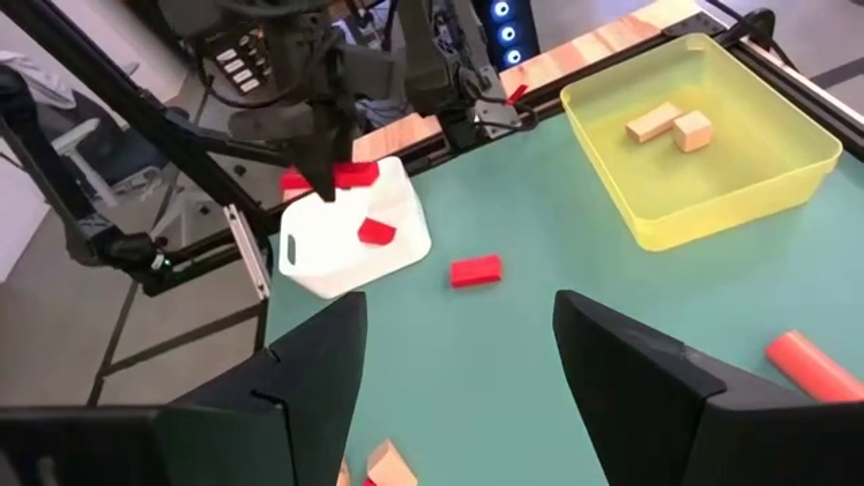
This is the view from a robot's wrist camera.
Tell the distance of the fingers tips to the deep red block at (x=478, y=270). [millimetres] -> 424 millimetres
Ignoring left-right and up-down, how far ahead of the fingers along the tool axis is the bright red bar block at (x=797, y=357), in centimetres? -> 19 centimetres
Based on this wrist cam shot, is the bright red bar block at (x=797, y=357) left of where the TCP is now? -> No
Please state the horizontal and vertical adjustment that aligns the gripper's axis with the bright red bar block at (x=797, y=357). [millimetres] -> Right 280 millimetres and down 152 millimetres
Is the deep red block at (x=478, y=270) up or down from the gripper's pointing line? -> Down
